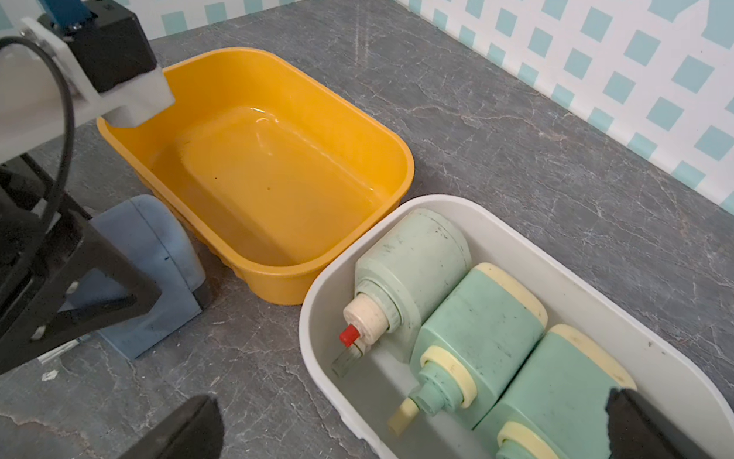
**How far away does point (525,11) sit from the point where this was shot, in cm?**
Around 49.8 cm.

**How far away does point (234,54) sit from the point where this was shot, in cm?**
Around 39.4 cm.

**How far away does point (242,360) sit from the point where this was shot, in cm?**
Around 28.8 cm.

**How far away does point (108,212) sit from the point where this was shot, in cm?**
Around 25.7 cm.

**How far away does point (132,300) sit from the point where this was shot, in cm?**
Around 23.8 cm.

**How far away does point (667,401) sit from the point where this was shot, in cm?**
Around 23.7 cm.

